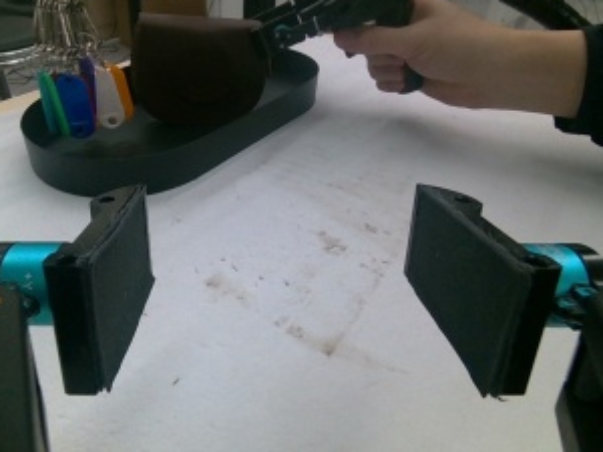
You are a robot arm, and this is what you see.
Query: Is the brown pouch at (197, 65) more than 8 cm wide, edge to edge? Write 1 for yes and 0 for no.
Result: 1
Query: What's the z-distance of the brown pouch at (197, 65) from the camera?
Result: 33.3 cm
